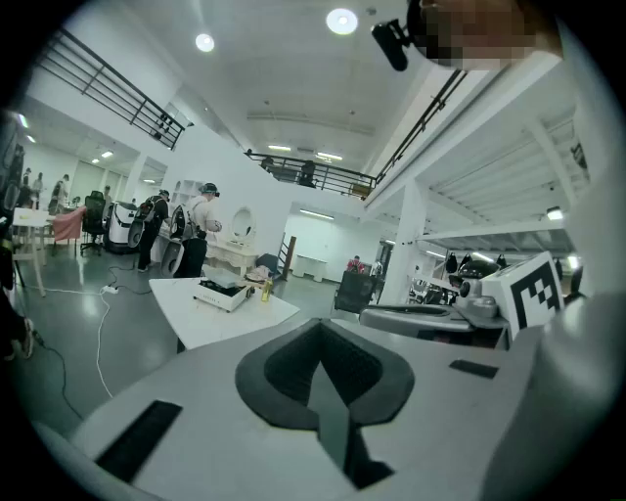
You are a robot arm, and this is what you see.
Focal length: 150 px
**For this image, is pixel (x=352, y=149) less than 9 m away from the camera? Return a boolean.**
true

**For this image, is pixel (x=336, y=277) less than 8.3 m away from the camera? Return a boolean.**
true

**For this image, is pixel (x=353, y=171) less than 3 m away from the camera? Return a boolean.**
false

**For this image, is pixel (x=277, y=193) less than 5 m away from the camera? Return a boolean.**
true

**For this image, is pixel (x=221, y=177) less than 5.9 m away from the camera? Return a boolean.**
true

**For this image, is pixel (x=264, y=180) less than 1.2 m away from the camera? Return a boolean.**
false

